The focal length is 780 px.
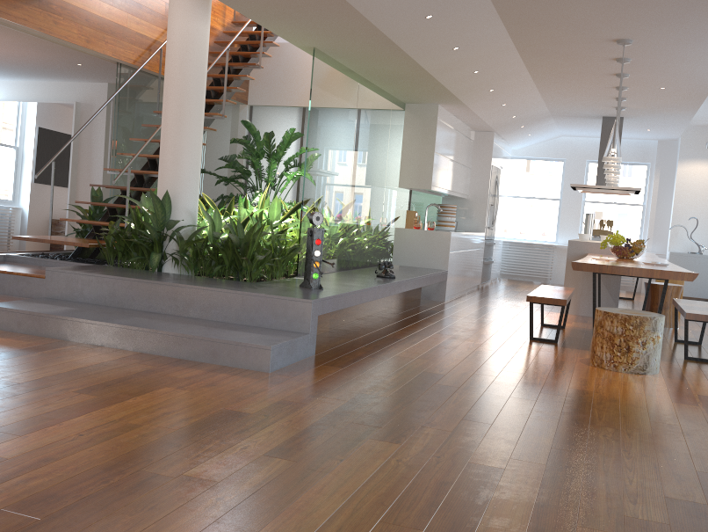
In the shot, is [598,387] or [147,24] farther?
[147,24]

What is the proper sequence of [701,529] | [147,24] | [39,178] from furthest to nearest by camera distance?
1. [39,178]
2. [147,24]
3. [701,529]

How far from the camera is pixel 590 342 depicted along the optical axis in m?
6.75

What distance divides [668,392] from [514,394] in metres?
1.11

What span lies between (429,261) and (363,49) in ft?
11.0

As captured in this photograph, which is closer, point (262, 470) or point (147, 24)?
point (262, 470)

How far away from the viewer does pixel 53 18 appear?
22.1 ft

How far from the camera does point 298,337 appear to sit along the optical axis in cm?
481

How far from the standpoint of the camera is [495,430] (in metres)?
3.60

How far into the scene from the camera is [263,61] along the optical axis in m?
10.3

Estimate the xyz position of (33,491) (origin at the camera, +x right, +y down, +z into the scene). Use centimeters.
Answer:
(-100, 70, 239)

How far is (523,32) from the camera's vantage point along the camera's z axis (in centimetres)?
645

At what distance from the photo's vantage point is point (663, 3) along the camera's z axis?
540 cm

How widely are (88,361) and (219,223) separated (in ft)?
6.75

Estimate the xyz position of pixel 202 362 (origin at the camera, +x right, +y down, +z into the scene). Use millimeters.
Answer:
(-889, 567, 4539)

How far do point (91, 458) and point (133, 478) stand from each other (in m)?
0.25

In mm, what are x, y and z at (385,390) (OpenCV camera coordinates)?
(168, 675, 4216)

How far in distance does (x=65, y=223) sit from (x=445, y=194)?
521 cm

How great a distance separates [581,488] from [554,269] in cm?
1110

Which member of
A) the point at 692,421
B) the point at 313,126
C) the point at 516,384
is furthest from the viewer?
the point at 313,126

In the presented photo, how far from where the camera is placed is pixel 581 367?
18.0 ft

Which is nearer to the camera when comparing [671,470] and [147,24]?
[671,470]

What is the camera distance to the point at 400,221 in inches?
375
